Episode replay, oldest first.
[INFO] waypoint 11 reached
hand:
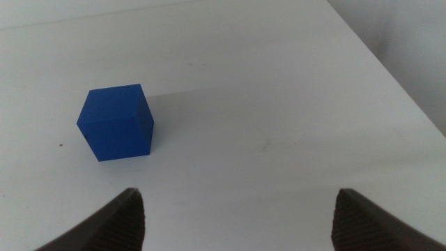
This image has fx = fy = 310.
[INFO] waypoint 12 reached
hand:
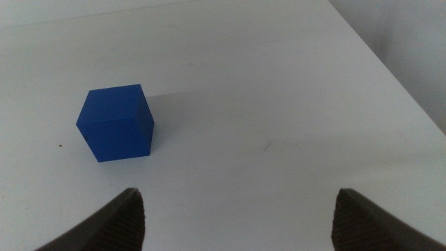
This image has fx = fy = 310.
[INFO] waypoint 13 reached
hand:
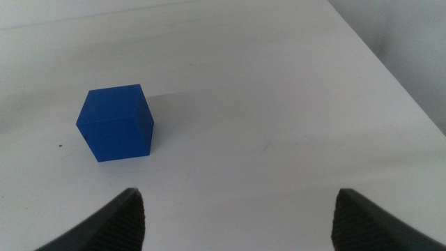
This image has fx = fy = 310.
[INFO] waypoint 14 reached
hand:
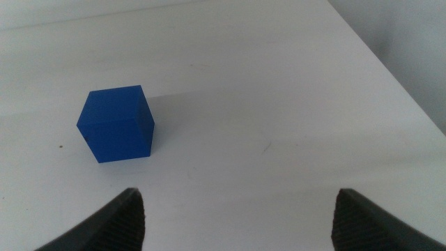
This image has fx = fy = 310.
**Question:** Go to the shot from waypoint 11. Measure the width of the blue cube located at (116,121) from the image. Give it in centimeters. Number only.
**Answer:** 7.5

